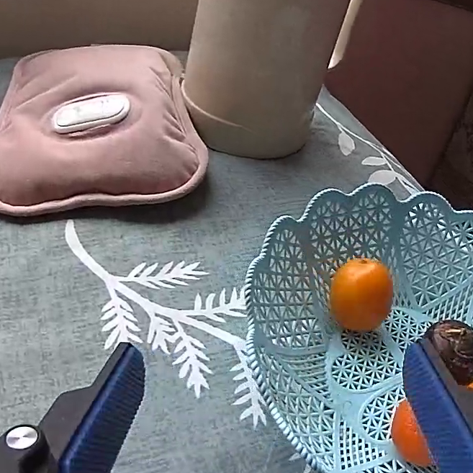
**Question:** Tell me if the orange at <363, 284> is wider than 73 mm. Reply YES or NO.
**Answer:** NO

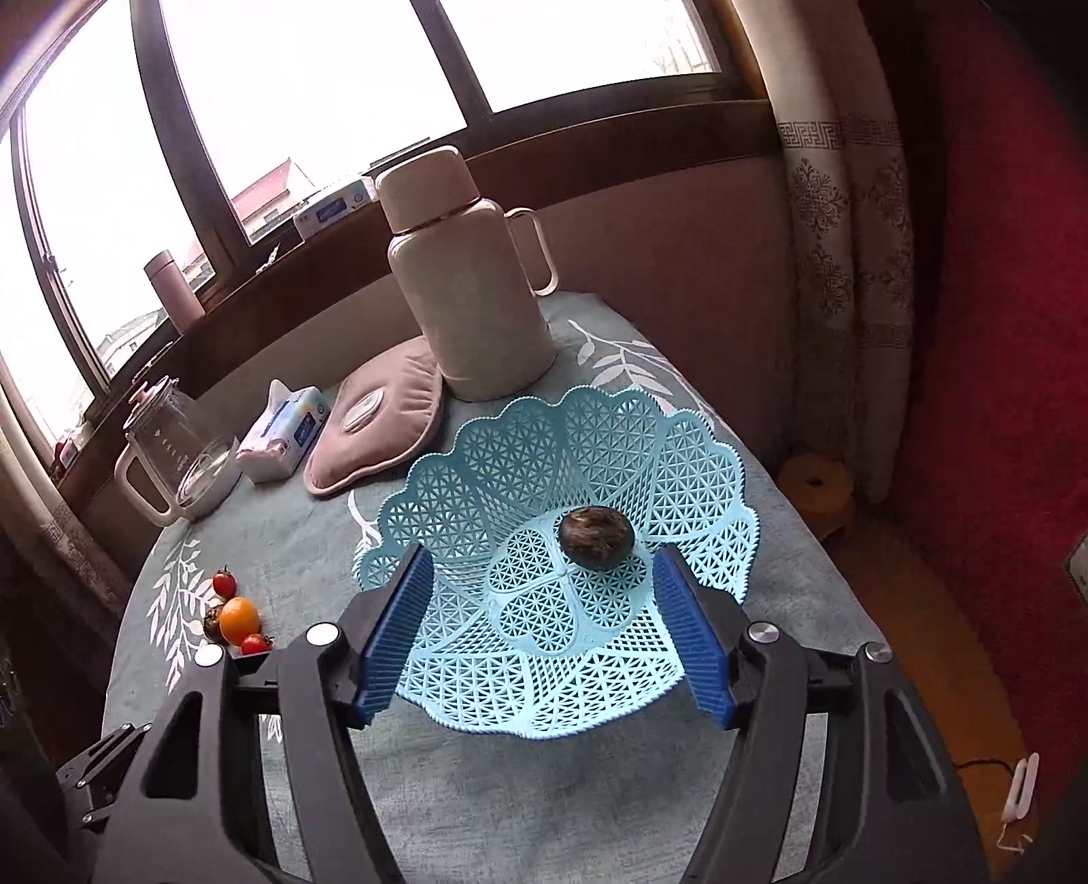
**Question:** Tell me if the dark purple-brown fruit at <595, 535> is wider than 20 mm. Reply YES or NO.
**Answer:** YES

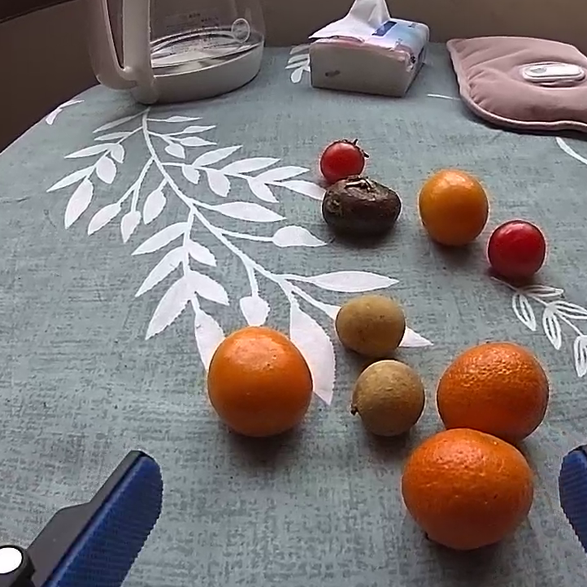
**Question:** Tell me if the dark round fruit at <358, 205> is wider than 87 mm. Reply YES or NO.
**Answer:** NO

